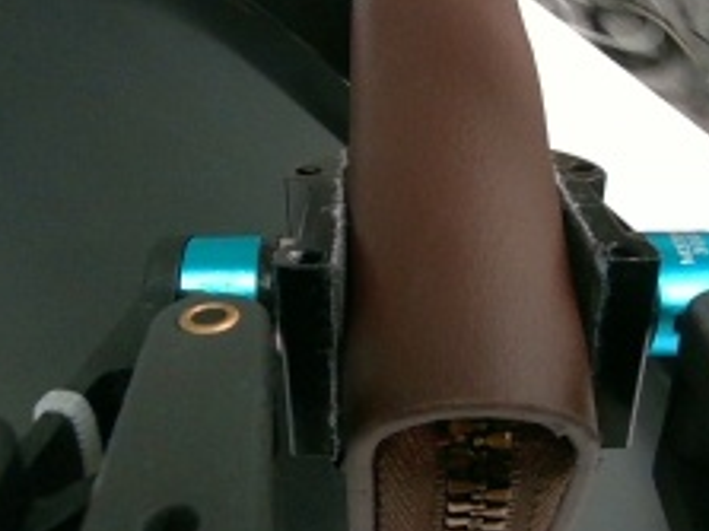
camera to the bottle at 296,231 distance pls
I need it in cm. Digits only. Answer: no bottle in view
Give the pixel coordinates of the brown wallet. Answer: 459,170
